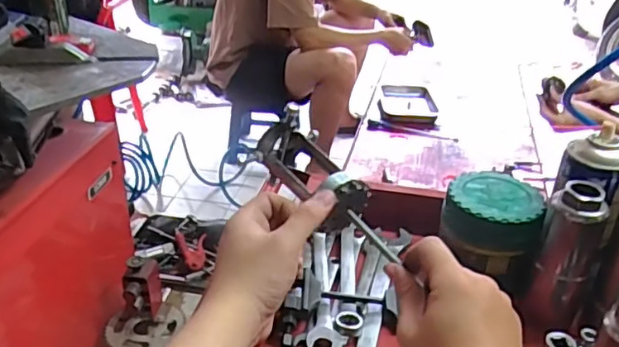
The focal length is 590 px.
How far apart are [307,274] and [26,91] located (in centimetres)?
68.4

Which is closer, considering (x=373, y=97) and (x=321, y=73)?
(x=321, y=73)

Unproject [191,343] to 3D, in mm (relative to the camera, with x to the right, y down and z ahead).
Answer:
(-79, 114, 395)

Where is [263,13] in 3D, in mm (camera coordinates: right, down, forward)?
(-157, -549, 2016)

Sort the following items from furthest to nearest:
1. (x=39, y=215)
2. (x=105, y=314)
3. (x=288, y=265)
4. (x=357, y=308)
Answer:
(x=105, y=314), (x=39, y=215), (x=357, y=308), (x=288, y=265)

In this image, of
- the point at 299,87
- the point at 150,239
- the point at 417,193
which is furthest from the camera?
the point at 299,87

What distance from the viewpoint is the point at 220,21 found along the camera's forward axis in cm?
220.8

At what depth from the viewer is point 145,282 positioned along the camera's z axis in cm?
127.9

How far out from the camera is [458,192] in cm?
61.8

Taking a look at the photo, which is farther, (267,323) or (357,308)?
(357,308)

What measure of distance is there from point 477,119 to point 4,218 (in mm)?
1862

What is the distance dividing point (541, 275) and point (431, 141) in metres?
1.63

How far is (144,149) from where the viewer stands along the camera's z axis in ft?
7.79

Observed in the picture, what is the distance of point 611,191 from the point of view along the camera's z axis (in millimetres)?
552

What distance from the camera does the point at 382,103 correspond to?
251.9cm

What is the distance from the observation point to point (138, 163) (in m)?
2.30

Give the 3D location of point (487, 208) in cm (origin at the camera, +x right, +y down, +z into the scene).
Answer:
(18.1, 3.6, 59.6)

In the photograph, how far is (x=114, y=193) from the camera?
136.0cm

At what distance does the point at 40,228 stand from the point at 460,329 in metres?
0.93

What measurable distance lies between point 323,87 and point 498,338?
1598 millimetres

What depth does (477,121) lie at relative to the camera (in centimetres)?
236.9

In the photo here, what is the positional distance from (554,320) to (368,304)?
18.6 cm

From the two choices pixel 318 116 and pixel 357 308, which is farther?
pixel 318 116
